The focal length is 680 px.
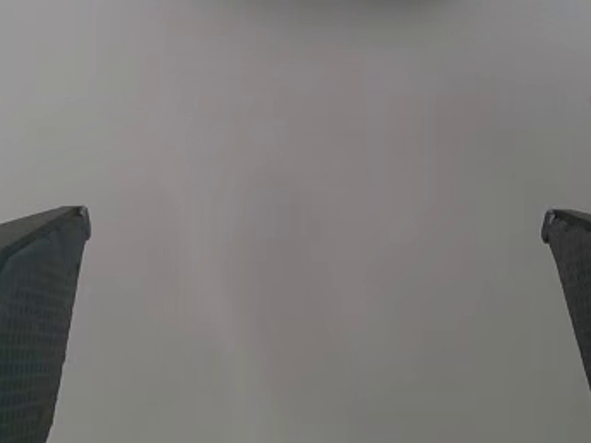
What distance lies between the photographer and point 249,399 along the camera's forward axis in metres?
0.149

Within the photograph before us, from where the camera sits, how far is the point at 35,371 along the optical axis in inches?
3.07

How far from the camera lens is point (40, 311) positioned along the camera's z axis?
0.261 feet

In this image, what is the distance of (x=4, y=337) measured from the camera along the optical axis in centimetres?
6.9

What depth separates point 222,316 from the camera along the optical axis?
0.529 feet

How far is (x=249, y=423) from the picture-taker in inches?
5.67

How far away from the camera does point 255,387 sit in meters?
0.151
